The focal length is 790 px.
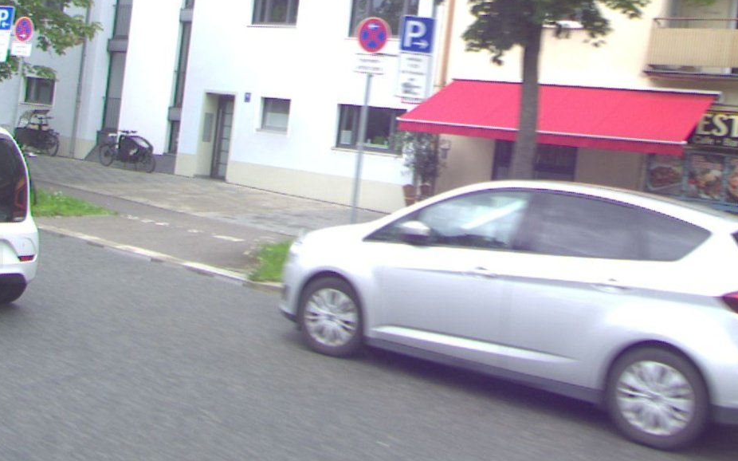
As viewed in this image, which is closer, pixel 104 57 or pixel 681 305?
pixel 681 305

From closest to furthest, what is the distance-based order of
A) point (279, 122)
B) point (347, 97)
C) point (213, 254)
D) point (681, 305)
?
point (681, 305)
point (213, 254)
point (347, 97)
point (279, 122)

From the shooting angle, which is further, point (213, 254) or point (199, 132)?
point (199, 132)

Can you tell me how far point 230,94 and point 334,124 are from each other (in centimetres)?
393

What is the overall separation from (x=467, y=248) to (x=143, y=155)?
743 inches

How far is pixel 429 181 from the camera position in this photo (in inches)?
695

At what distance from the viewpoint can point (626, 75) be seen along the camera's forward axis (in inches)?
618

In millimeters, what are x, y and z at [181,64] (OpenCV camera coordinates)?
(-5630, -4856, 24116)

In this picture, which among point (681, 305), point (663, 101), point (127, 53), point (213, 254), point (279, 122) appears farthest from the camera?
point (127, 53)

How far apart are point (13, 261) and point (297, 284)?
2092 mm

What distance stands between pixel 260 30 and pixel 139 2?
5582 millimetres

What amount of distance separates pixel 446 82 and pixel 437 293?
510 inches

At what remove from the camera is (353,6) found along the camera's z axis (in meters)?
20.0

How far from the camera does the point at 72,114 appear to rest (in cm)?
2606

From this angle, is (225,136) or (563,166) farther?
(225,136)

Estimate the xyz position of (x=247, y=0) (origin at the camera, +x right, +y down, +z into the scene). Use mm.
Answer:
(-3338, -6144, 21789)

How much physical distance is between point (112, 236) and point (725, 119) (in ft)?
36.4

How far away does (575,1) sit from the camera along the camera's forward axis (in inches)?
337

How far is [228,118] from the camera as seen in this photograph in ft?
75.9

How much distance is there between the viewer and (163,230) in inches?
511

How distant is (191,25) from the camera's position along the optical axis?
2459 cm

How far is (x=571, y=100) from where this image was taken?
51.2 ft

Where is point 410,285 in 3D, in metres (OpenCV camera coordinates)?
(0.32, 0.39, 6.02)
